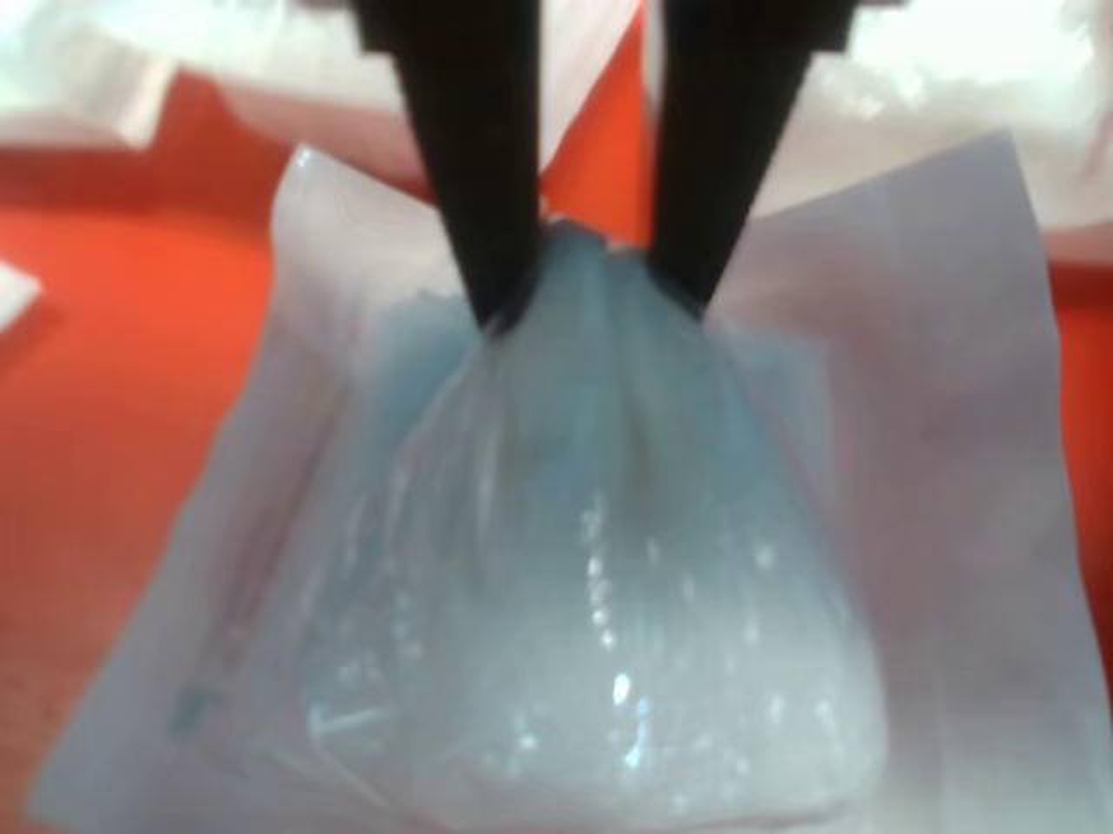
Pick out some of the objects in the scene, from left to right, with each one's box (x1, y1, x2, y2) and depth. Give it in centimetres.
- white plastic packet: [0, 0, 174, 148]; 18.0 cm
- white plastic packet: [756, 0, 1113, 229]; 16.3 cm

